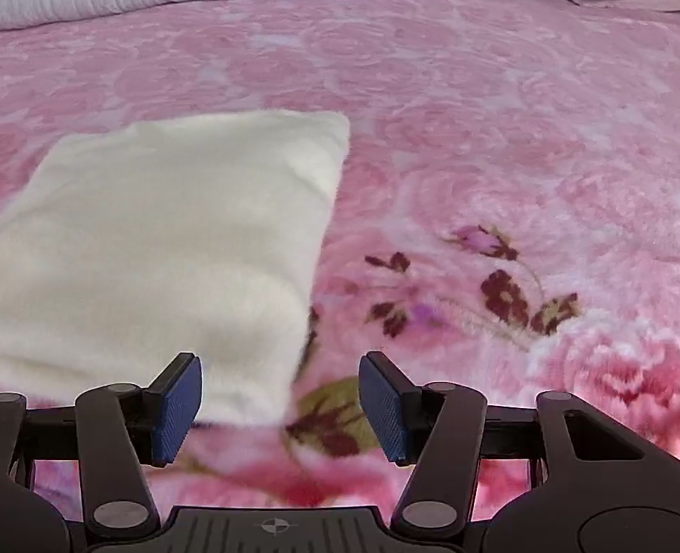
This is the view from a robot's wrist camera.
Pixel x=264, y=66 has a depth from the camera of 62.6 centimetres.
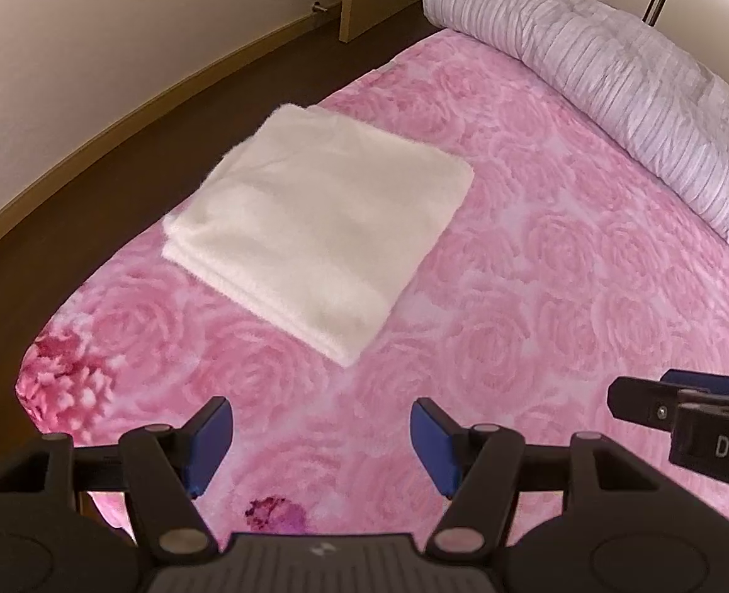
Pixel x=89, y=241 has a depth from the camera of 113.4 centimetres.
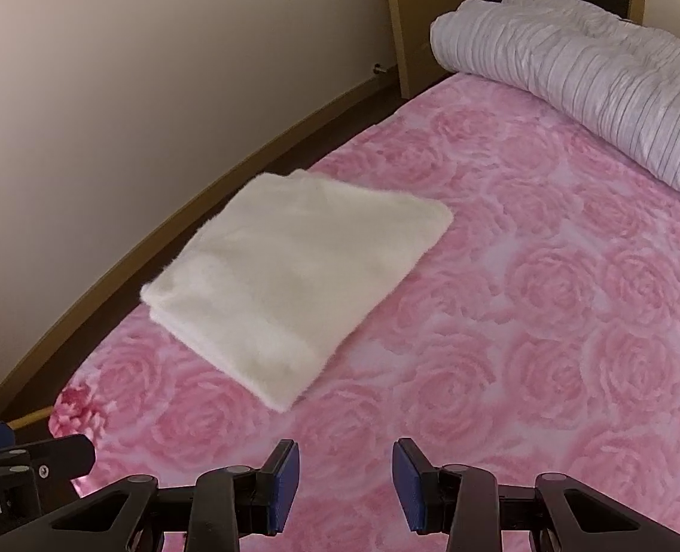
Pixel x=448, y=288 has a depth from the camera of 49.9 centimetres.
